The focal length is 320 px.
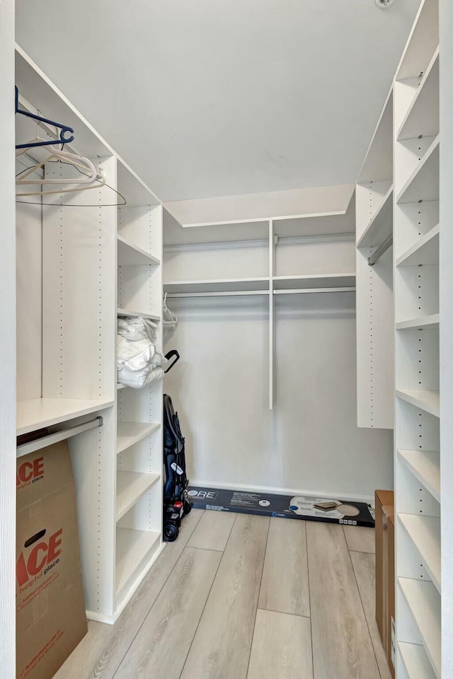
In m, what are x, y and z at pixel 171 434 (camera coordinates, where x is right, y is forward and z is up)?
(-0.37, 2.13, -0.64)

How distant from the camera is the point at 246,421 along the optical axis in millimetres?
2639

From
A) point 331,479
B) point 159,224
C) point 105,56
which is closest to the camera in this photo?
point 105,56

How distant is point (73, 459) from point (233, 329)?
5.10 ft

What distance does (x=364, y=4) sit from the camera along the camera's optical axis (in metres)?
1.15

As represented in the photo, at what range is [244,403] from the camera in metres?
2.64

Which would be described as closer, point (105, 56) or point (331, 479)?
point (105, 56)

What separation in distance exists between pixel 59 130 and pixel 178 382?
193 centimetres

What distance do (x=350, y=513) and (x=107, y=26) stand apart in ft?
9.84

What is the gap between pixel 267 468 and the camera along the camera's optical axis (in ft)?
8.52

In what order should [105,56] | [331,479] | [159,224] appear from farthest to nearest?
[331,479] > [159,224] > [105,56]

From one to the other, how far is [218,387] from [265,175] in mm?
1686

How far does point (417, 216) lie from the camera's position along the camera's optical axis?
1067 mm

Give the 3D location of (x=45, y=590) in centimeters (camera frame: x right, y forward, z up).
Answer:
(-66, 116, -92)

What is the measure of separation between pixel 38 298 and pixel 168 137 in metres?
1.23

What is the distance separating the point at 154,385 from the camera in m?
1.94

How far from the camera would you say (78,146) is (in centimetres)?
137

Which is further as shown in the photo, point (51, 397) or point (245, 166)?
point (245, 166)

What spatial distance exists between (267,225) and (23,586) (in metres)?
2.25

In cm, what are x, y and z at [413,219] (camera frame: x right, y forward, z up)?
(63, 107, 41)

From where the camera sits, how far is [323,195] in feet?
8.01

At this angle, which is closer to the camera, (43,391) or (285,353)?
(43,391)

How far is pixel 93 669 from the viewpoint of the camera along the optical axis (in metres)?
1.19
